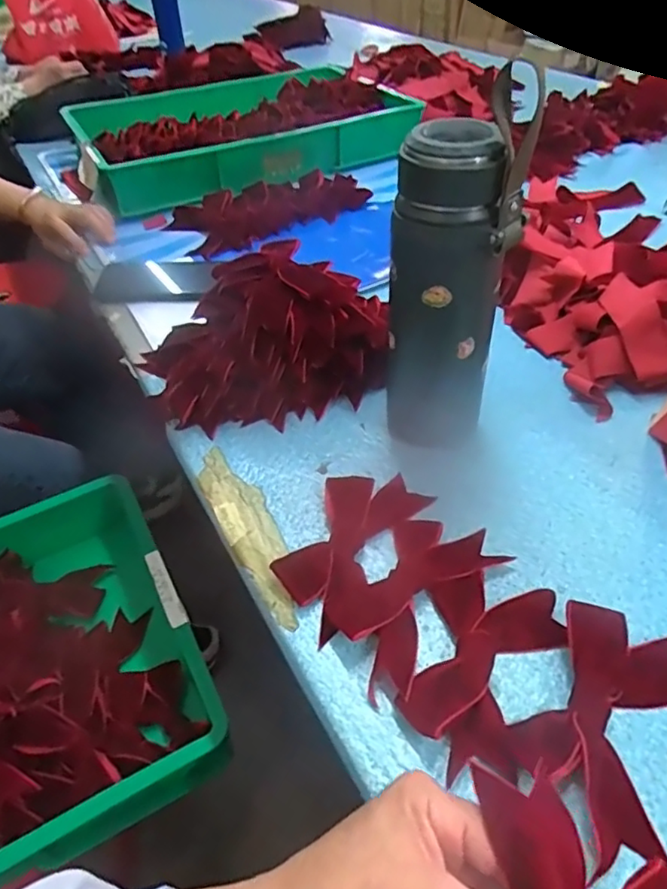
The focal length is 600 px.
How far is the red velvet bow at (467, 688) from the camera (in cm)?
37.5
